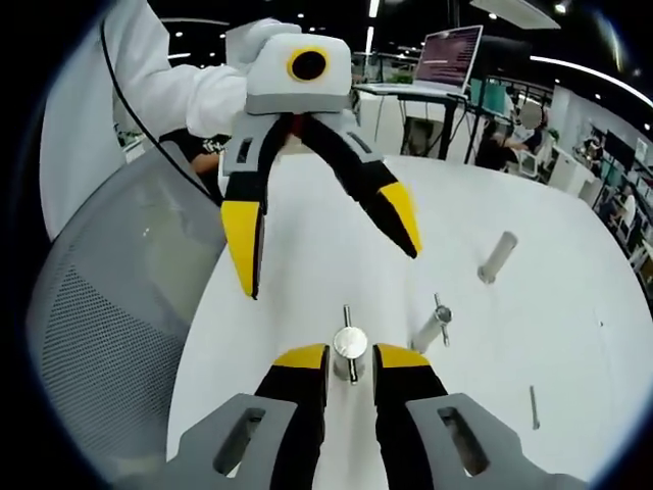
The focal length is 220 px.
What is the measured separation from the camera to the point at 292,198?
0.339m

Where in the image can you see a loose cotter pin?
(534,406)

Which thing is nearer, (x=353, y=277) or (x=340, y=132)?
(x=340, y=132)

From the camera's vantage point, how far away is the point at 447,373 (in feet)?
0.488

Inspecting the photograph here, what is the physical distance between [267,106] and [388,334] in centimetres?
20.7

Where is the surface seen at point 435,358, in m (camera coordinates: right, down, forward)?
(0.083, 0.095, 0.160)

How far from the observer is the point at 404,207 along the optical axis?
12.8 cm

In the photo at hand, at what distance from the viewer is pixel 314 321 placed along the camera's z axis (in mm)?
191

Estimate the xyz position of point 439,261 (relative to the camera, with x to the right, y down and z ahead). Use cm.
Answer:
(11.8, 1.4, 24.0)

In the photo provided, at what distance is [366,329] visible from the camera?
7.26 inches

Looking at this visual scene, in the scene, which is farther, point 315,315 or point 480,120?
point 480,120

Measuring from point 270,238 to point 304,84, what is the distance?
19.7 cm

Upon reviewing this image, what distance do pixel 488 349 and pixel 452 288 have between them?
8.0cm

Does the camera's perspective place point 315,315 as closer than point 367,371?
No

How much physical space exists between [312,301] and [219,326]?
9.9 centimetres

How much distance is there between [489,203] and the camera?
1.115ft

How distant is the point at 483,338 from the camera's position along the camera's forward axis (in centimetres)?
16.7

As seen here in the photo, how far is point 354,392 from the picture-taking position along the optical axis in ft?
0.473
